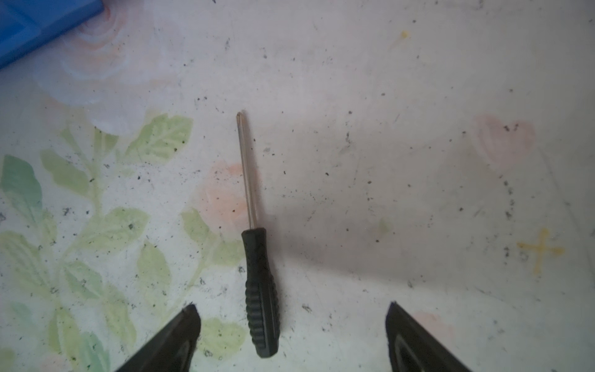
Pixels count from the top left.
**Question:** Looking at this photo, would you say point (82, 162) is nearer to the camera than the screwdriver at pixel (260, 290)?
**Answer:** no

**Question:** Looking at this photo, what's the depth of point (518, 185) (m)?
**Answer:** 0.127 meters

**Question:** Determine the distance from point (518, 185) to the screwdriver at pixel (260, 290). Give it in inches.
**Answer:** 6.7 inches

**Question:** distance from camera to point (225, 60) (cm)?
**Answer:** 14.0 centimeters

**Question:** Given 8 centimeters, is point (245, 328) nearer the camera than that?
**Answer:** no

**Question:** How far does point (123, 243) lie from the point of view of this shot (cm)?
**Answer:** 15.2 centimeters

